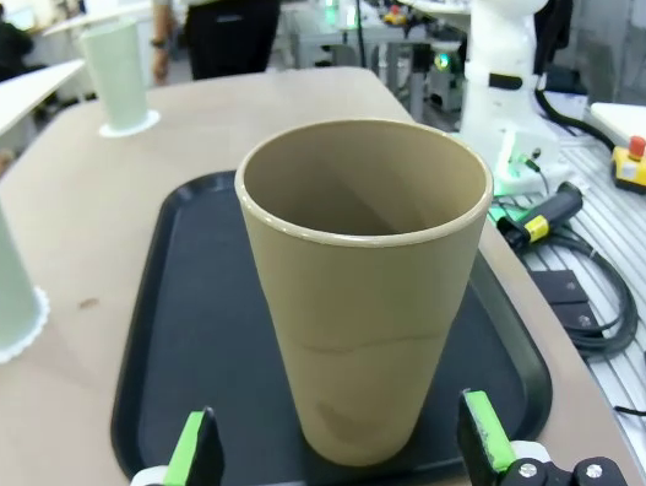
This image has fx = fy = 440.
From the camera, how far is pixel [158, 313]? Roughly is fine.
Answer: It's about 12 in away.
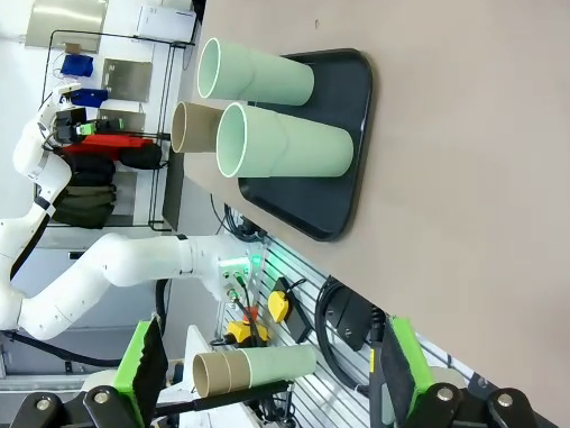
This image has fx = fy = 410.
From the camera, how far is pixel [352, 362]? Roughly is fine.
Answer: It's about 28 in away.
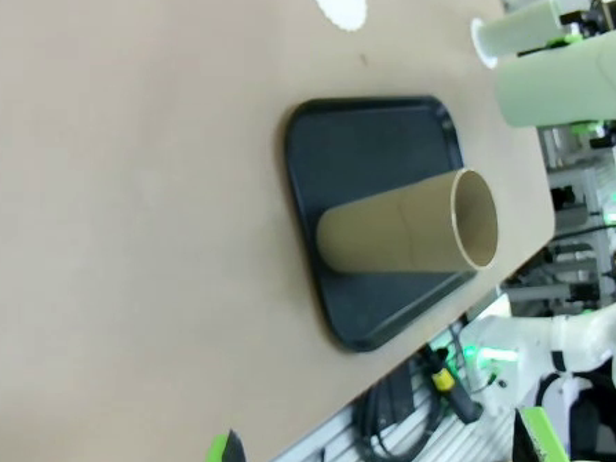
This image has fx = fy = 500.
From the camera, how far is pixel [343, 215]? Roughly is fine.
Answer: It's about 18 in away.
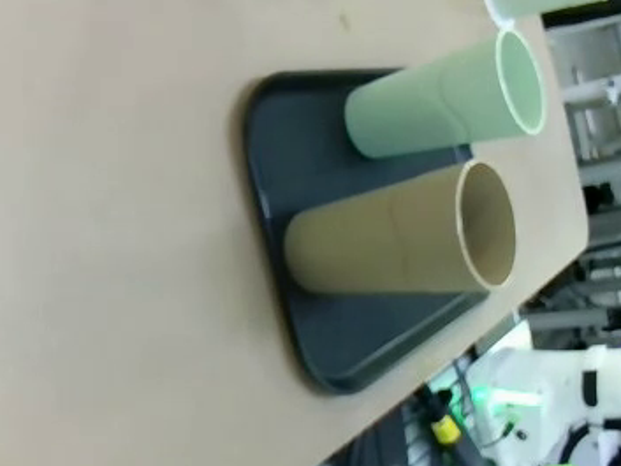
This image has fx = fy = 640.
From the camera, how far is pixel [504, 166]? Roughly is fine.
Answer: It's about 32 in away.
